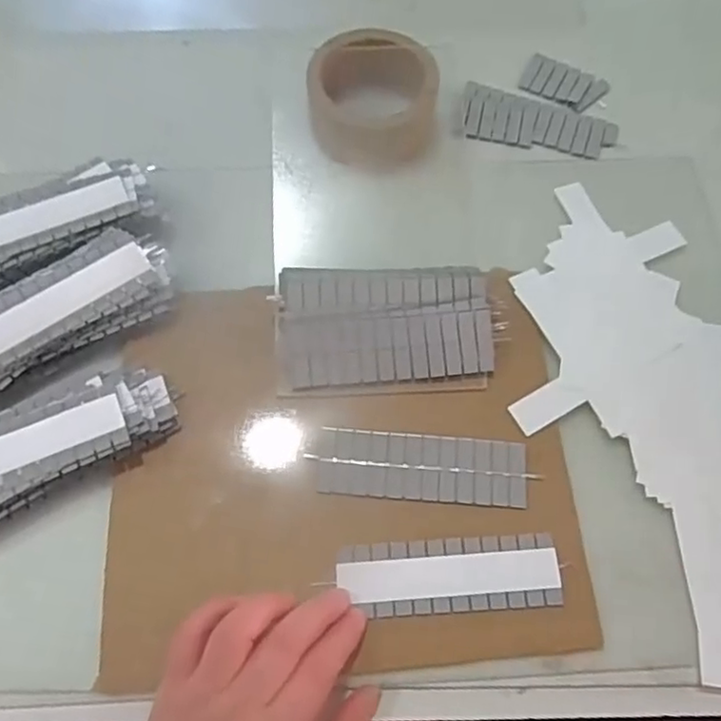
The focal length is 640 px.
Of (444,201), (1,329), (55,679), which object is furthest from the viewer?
(444,201)

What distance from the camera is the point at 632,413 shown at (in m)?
0.401

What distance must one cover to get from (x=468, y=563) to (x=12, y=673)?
25.6 centimetres

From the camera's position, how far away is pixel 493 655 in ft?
1.161

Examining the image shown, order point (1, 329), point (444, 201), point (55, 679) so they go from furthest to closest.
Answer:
point (444, 201) > point (1, 329) > point (55, 679)

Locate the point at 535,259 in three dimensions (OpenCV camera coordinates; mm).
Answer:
(123, -71, 452)

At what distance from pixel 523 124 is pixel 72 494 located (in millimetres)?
417

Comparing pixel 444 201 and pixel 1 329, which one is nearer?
pixel 1 329

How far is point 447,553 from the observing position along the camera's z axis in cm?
37.0

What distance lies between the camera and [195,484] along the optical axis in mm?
385

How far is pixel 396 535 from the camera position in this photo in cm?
37.2

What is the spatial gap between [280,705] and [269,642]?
1.12 inches

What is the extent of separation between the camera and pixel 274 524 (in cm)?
37.7

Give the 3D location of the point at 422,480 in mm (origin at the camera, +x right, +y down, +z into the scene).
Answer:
(37, 72, 385)

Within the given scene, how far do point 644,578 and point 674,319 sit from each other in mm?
173

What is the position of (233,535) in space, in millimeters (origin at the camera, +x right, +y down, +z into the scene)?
(-74, 102, 375)

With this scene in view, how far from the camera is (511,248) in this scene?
0.458 m

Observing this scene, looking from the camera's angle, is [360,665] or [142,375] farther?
[142,375]

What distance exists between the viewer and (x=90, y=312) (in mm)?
398

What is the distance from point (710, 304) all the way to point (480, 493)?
214mm

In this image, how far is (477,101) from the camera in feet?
1.683

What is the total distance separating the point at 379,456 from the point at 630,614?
0.548ft
